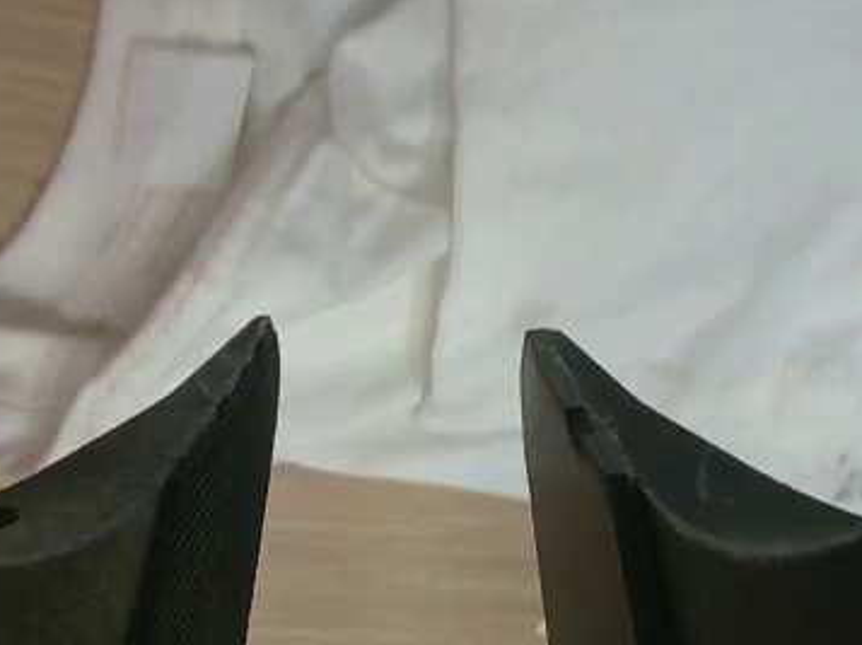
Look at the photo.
Input: For alignment with the cloth at x=771, y=76, is a left correction of the hand required?
Output: Nope
Input: Along the line the hand is pointing, how far ahead of the fingertips does the cloth at x=771, y=76 lie?
Output: 9.1 cm
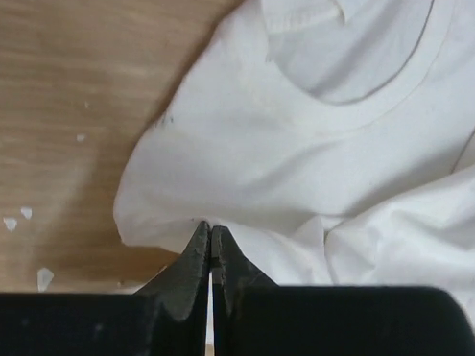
Input: For alignment with the cloth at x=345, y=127, is a left correction of the hand required?
Output: Nope
Input: Along the line the hand is pointing, how far ahead of the fingertips does the cloth lie?
Output: 12.6 cm
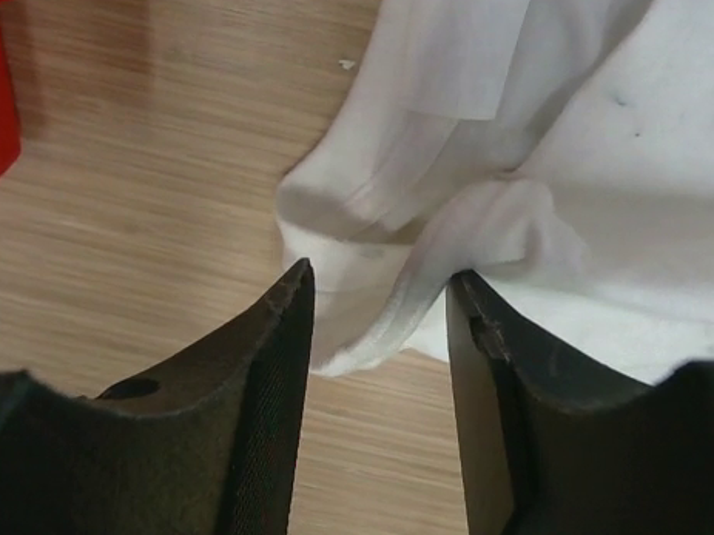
Input: For alignment with the cloth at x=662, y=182, is a left correction of the hand required?
Output: Nope
Input: Along the line the hand is pointing, how far ahead of the fingertips does the cloth lie?
Output: 2.2 cm
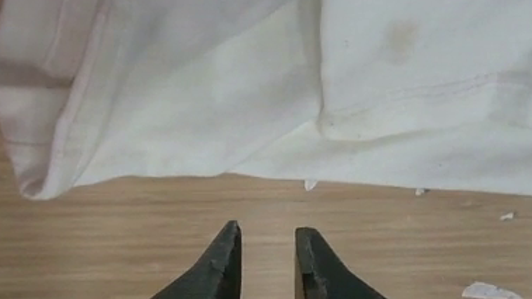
Input: For alignment with the cloth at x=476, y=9, is a left correction of the hand required?
Output: Nope
Input: Along the line the hand is pointing, how far ahead of the fingertips does the cloth lie?
Output: 7.2 cm
